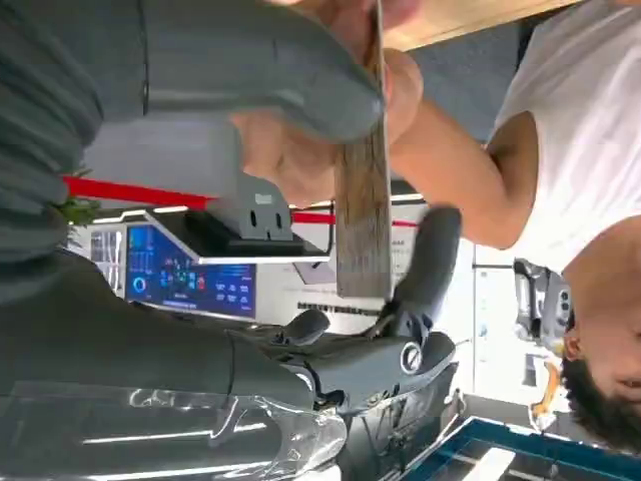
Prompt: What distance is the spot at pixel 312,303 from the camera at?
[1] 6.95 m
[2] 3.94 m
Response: [1]

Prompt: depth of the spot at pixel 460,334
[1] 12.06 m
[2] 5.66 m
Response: [2]

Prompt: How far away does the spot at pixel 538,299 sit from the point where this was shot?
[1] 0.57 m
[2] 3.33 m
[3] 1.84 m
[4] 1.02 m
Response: [3]

